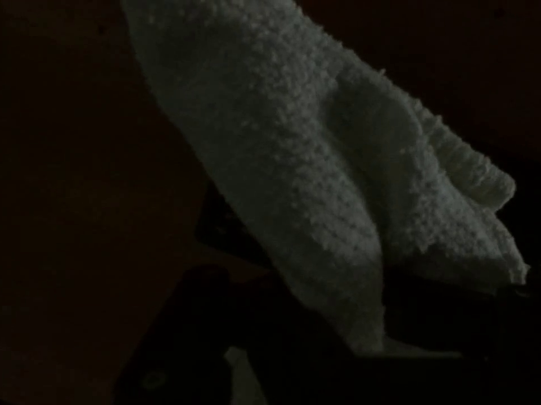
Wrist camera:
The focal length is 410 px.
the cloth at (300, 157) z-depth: 4.5 inches
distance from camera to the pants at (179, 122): not found
